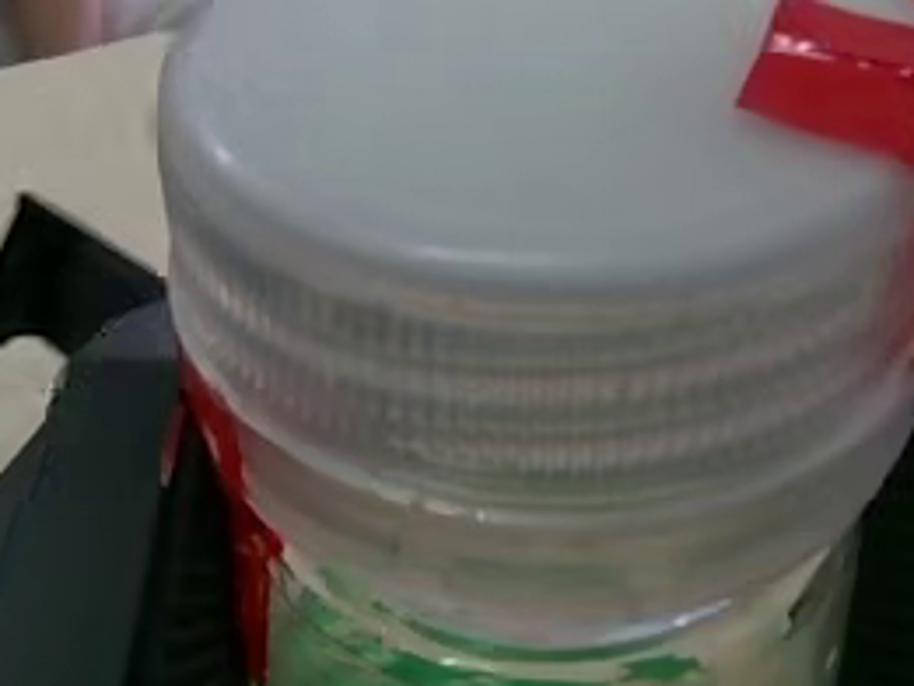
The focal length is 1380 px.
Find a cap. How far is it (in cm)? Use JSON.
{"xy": [541, 260], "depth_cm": 5.6}
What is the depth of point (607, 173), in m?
0.06
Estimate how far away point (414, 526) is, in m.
0.06
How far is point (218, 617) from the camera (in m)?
0.07
